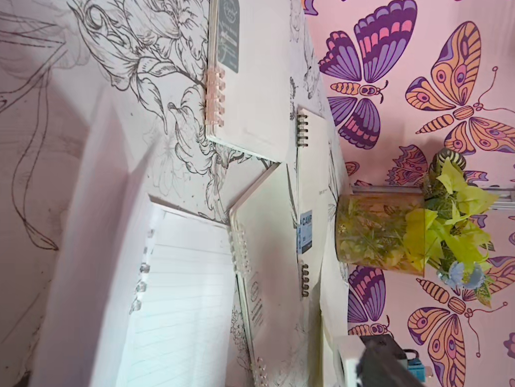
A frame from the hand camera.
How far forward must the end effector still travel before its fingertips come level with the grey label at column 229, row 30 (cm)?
24.6 cm
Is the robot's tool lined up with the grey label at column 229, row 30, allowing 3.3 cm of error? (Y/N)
N
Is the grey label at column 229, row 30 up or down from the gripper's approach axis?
up
